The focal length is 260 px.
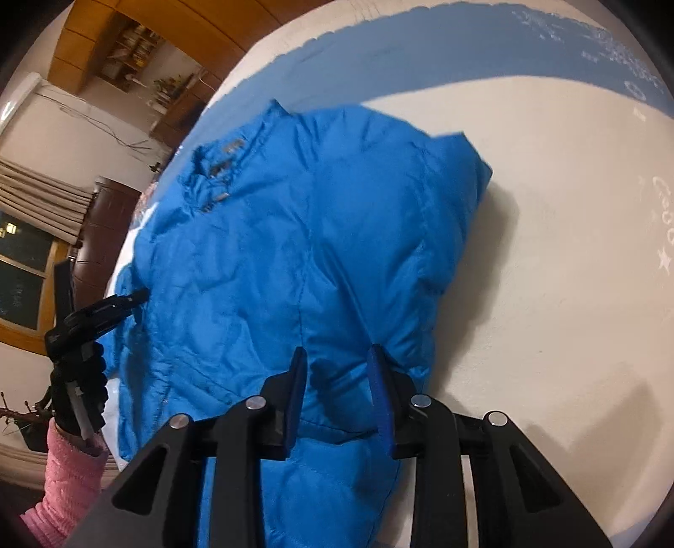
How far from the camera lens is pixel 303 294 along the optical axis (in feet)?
0.44

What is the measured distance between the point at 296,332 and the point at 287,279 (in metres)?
0.03

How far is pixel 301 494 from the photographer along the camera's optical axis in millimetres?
109

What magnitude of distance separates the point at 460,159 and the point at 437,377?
0.11m

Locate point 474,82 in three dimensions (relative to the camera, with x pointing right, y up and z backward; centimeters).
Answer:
(11.4, 16.9, -14.2)

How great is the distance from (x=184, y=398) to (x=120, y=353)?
0.27 m

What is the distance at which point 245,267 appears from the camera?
6.99 inches

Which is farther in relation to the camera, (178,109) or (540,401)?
(178,109)

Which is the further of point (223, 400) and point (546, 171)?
point (223, 400)

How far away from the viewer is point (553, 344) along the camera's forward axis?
8.9cm

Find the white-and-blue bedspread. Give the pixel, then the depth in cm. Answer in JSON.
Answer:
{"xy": [548, 253], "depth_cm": 10.0}

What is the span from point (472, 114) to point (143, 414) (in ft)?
1.45

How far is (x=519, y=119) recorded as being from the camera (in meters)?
0.12

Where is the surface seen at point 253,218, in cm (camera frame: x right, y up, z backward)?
(-6.7, 5.3, -19.3)

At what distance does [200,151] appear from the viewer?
0.30 m

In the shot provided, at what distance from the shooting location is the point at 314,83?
0.815 feet

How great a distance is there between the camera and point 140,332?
0.890ft

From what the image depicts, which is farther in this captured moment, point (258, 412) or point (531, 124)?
point (531, 124)
